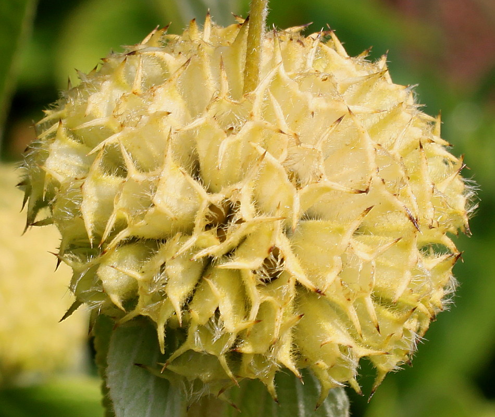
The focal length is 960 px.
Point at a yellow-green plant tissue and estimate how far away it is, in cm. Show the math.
Pixel: (254, 204)
Edge pixels: (38, 135), (451, 266)
Size in pixels = sqrt((451 - 38)**2 + (266 - 135)**2) = 433 px
True size ~ 4.3 cm
Distance = focal length * true size / size in pixels = 960 * 4.3 / 433 = 9.5 cm
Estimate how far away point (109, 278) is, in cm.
9.4
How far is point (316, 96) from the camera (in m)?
0.10
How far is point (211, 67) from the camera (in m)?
0.10
